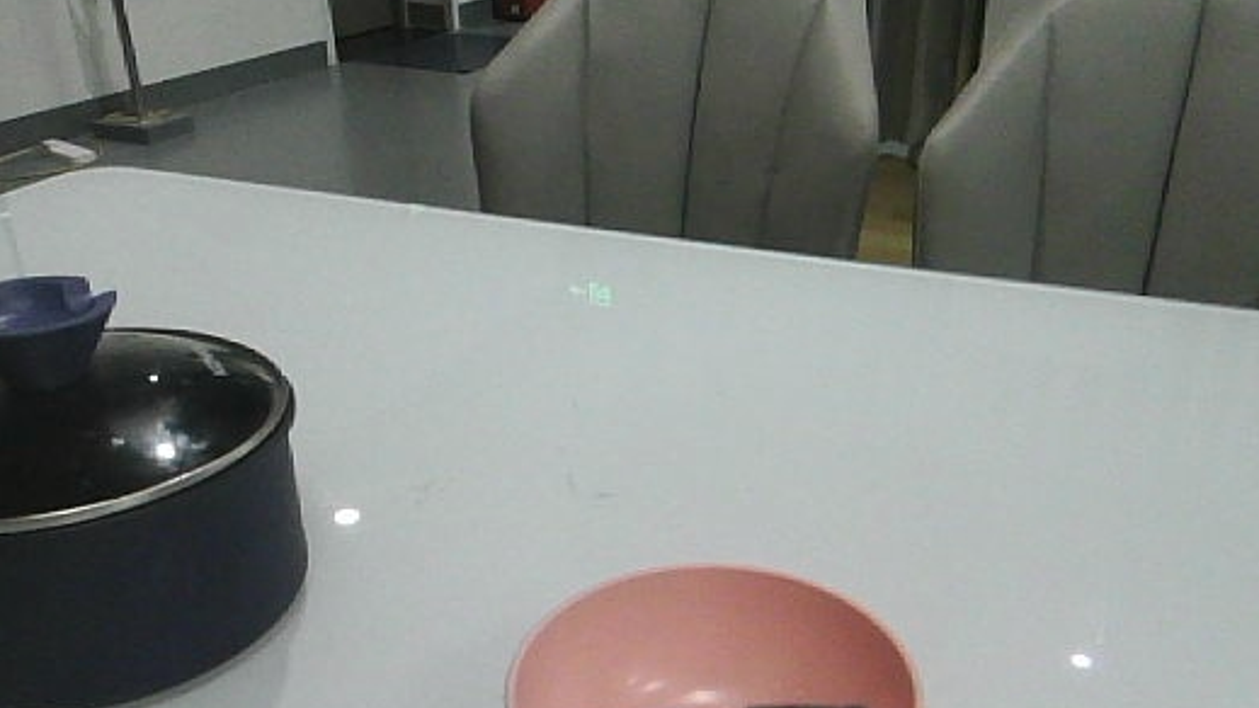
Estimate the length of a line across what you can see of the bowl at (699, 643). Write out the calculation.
Physical size ≈ 13.3 cm
Opposite edges: (508, 680), (915, 680)
Apparent size = 915 − 508 = 407 px
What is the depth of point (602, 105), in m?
1.394
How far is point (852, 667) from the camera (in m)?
0.427
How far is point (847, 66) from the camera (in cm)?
126.3
